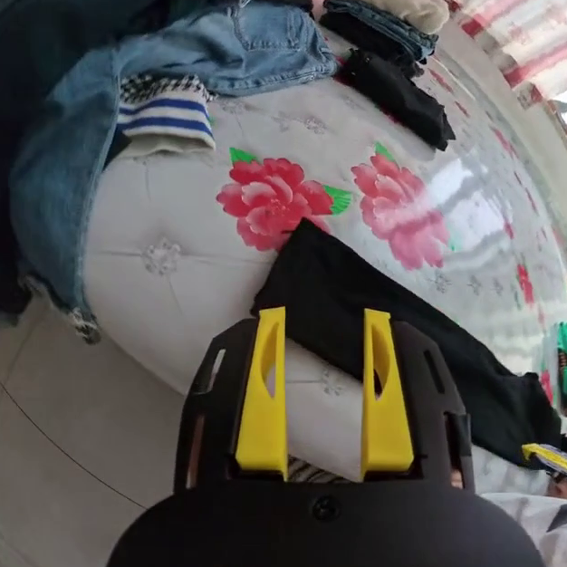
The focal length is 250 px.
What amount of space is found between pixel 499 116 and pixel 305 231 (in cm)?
203.4

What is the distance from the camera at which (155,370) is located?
0.223m

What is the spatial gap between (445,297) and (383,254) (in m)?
0.137

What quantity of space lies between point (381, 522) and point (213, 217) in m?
0.261

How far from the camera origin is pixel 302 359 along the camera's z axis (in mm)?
238

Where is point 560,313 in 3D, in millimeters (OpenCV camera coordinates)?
(1293, 105, 720)

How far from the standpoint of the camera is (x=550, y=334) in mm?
583

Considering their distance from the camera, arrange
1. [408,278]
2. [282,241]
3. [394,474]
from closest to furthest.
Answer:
[394,474]
[282,241]
[408,278]

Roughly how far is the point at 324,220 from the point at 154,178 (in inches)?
7.74

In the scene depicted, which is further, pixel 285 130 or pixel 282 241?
pixel 285 130

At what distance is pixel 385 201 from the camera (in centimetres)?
35.7

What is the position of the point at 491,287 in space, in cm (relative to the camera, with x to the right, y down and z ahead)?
(44.2, -0.2, 42.6)

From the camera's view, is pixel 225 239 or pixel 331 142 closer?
pixel 225 239

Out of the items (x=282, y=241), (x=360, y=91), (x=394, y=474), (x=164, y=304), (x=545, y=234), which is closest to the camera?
(x=394, y=474)

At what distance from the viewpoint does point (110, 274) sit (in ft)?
0.675

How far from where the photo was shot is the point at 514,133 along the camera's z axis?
1149 millimetres

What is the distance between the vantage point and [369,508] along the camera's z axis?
0.038 m

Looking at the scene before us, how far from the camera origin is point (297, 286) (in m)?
0.258

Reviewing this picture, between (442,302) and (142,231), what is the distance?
40.1 centimetres

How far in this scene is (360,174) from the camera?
355 mm

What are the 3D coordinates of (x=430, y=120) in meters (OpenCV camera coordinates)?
(0.308, -0.379, 0.446)

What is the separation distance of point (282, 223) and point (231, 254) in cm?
7.0

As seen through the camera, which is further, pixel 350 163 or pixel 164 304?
pixel 350 163
